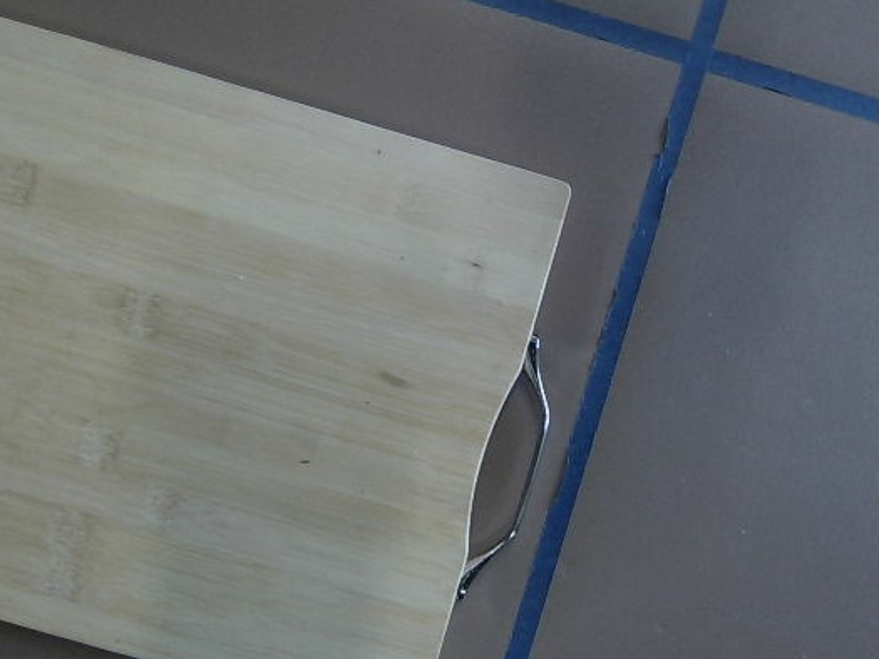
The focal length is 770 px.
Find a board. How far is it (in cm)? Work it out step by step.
Location: (250, 306)
Opposite edges: (109, 650), (268, 95)
Apparent span = sqrt((268 - 109)**2 + (650 - 95)**2) = 577 px
Real span ~ 24.2 cm
Depth = focal length * real span / apparent span = 770 * 24.2 / 577 = 32.3 cm
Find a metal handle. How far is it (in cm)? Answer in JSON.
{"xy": [533, 370], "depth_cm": 33.4}
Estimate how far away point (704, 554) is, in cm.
34.0
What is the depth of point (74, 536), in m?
0.321
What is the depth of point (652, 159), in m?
0.335
